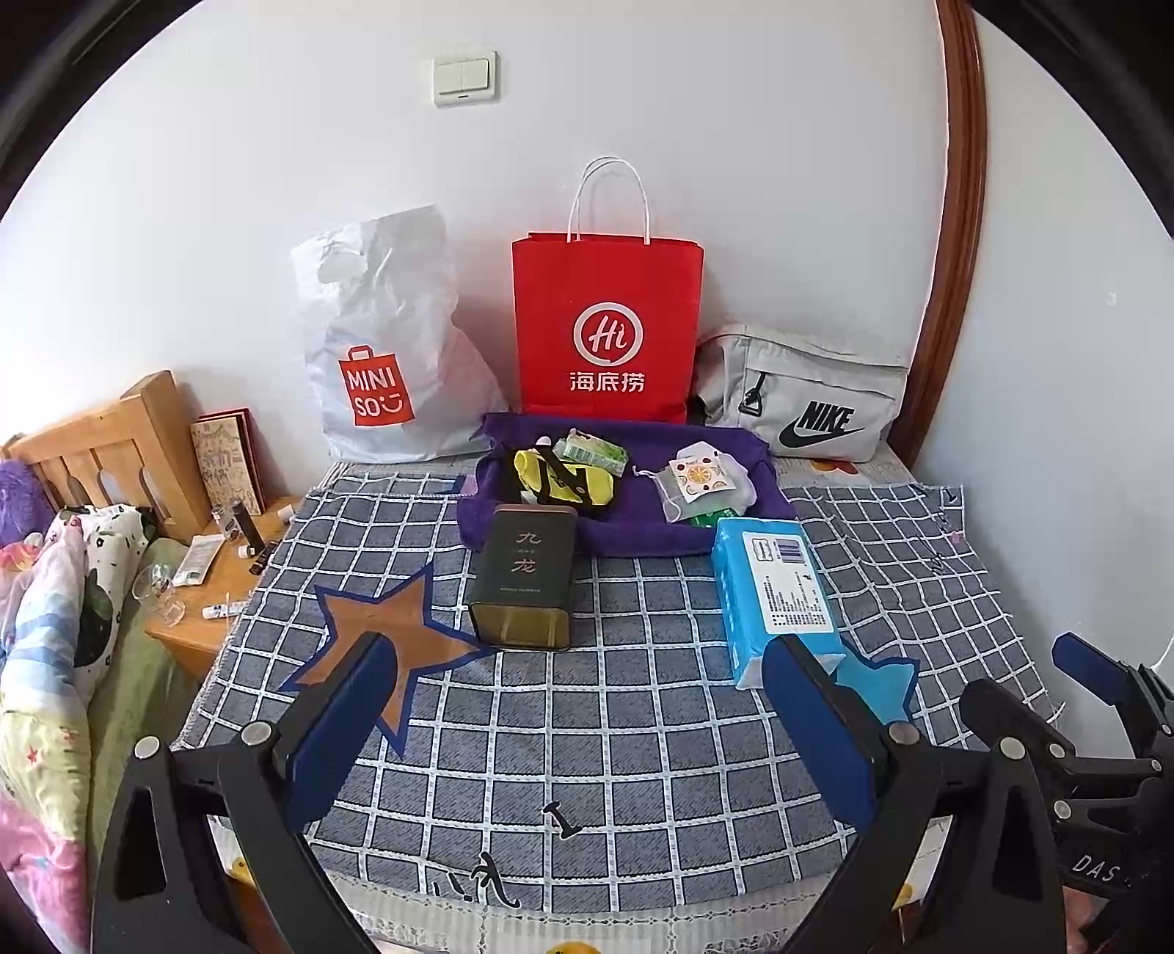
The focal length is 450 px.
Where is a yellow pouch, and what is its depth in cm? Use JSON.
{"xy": [562, 478], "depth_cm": 49.1}
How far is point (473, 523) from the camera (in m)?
0.438
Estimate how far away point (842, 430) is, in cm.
57.6
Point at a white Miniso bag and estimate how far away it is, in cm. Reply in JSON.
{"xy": [382, 360], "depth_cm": 44.7}
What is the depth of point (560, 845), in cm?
24.6
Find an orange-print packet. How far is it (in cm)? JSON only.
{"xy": [701, 478], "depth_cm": 50.5}
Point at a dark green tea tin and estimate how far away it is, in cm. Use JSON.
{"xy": [525, 577], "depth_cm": 35.6}
